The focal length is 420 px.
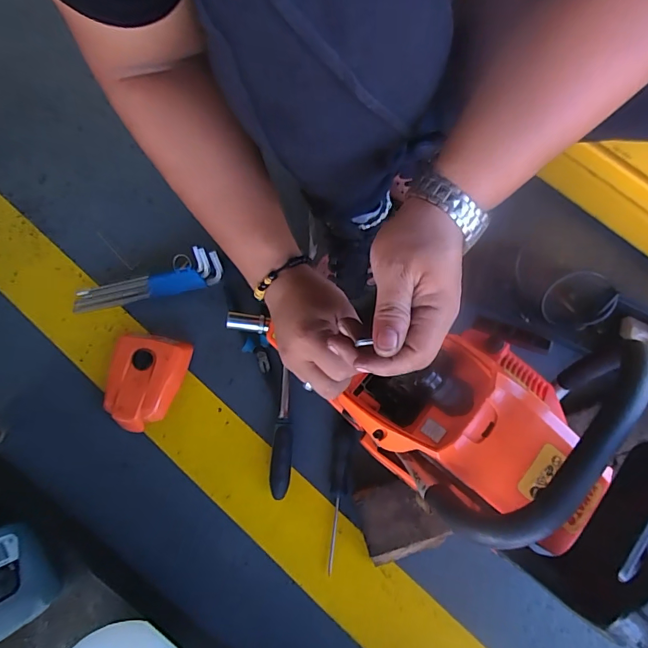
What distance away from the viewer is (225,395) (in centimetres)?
59.8

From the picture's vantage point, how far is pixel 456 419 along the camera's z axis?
1.143 ft

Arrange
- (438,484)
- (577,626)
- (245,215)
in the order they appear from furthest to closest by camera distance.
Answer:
(577,626) > (245,215) > (438,484)

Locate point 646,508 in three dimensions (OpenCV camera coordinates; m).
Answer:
(0.240, 0.138, 0.286)

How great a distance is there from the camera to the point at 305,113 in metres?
0.252

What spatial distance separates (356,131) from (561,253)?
47.4 cm

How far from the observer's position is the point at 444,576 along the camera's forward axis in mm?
515

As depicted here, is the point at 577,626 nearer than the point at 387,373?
No

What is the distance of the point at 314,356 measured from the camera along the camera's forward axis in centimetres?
34.5

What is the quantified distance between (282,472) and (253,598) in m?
0.165

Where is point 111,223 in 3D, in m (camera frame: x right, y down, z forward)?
(-0.319, -0.151, 0.668)

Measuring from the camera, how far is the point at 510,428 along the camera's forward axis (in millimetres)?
350

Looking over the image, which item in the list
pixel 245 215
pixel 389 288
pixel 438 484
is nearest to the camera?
pixel 389 288

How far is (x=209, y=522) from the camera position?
571 mm

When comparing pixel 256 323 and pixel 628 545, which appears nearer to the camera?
pixel 628 545

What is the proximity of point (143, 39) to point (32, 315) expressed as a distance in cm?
44.9

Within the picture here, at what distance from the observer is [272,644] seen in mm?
494

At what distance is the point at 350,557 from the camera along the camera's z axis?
1.730 ft

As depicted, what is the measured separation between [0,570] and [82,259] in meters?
0.409

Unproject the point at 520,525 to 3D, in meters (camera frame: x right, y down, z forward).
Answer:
(0.139, 0.142, 0.275)

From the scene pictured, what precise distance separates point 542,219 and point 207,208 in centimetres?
49.7

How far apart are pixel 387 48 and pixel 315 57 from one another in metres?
0.043

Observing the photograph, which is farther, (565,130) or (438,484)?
(438,484)
